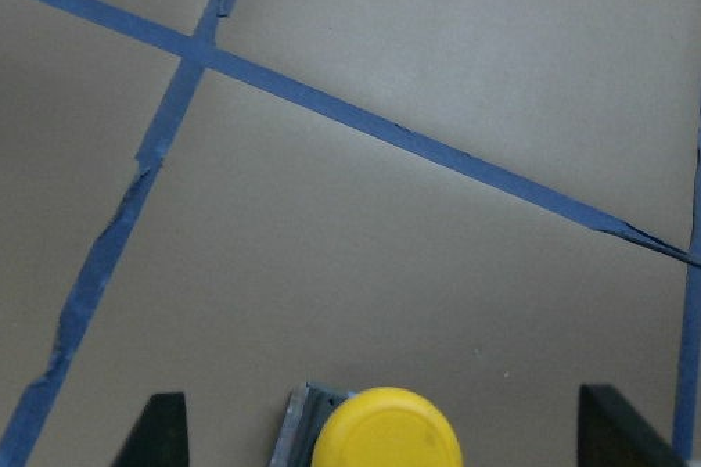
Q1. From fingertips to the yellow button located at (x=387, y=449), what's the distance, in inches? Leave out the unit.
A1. 0.4

